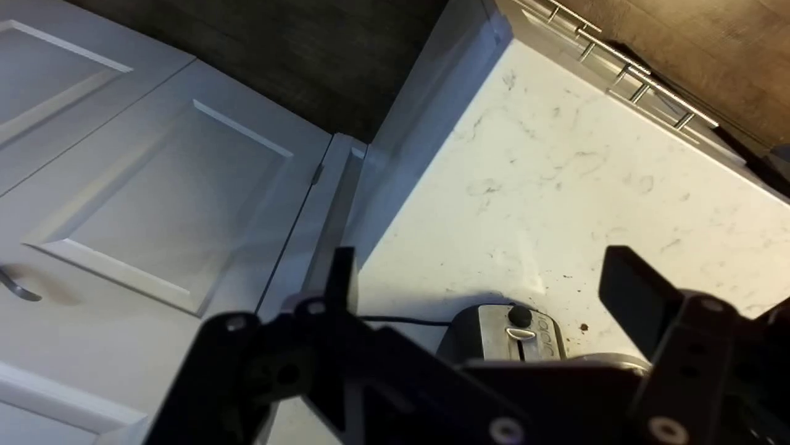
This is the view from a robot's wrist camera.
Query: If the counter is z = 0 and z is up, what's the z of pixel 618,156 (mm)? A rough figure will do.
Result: Its height is 0 mm.
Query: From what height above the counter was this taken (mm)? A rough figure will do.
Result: The camera is at 459 mm.
